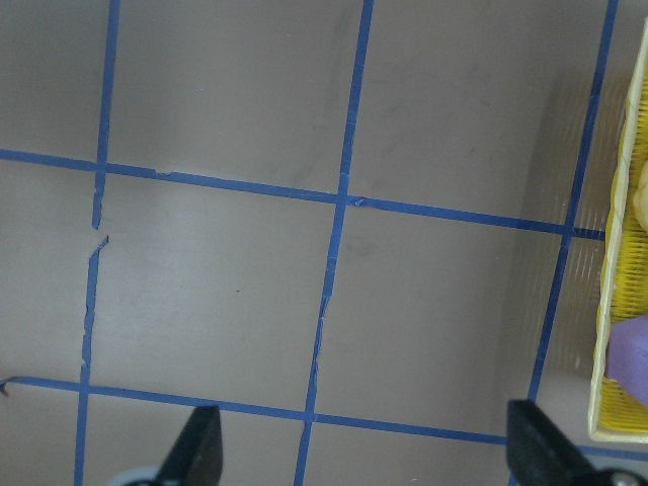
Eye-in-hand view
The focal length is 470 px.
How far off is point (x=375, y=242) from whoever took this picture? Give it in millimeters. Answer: approx. 481 millimeters
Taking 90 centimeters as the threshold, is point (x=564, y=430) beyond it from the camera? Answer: no
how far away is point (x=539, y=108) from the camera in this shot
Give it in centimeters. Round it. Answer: approx. 46 centimeters
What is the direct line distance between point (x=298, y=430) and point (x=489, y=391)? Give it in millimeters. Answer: approx. 210 millimeters
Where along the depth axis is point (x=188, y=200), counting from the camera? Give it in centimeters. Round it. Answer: approx. 47 centimeters
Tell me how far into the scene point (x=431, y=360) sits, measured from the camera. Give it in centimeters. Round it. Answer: approx. 50 centimeters
